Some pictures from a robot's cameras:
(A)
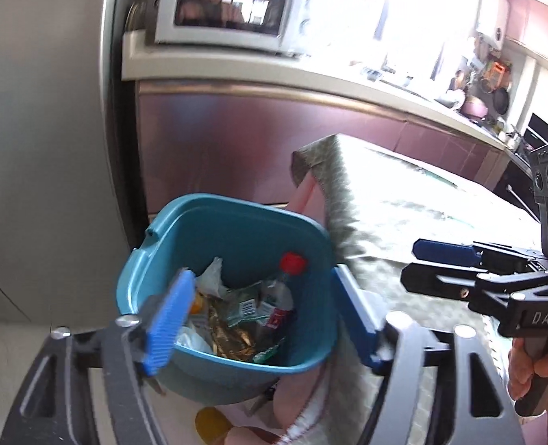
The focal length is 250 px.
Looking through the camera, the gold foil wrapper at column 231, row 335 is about 11.0 inches away.
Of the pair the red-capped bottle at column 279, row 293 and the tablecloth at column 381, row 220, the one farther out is the red-capped bottle.
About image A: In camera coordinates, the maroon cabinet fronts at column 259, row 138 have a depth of 20.5 inches.
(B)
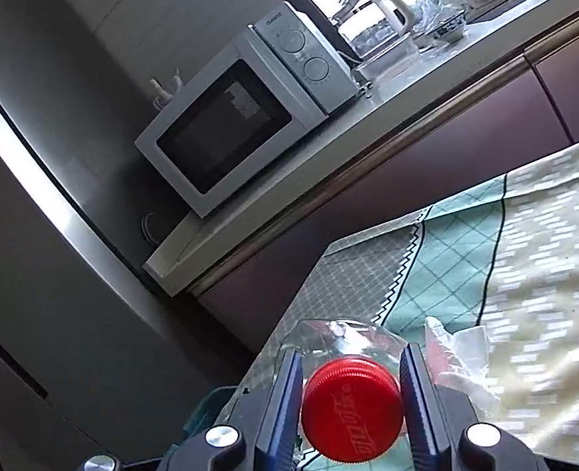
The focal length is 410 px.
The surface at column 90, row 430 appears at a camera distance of 35.6 inches.
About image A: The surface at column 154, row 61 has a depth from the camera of 12.8 inches.
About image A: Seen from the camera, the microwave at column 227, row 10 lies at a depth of 17.3 inches.
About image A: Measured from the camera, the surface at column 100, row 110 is 10.8 inches away.
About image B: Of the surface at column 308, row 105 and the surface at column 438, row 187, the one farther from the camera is the surface at column 308, row 105.
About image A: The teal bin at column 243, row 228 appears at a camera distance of 12.1 inches.
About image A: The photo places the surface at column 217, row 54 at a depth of 15.6 inches.
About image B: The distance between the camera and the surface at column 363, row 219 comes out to 25.6 inches.
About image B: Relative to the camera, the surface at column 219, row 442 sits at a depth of 3.0 inches.
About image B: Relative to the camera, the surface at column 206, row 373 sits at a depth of 29.2 inches.
